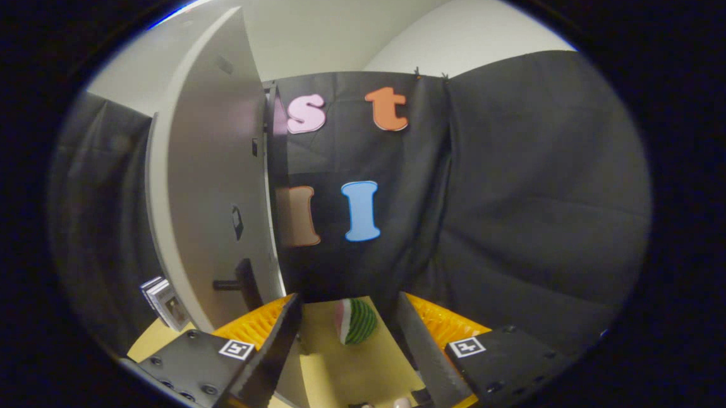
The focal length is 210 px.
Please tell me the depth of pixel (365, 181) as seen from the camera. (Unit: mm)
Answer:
~953 mm.
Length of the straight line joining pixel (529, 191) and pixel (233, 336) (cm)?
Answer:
~78.9 cm.
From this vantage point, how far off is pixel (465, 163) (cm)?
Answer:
~81.7 cm.
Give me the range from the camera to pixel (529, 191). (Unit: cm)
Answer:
~52.9 cm.
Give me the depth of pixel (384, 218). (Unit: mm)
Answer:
~986 mm.
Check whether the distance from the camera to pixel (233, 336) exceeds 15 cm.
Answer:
No.
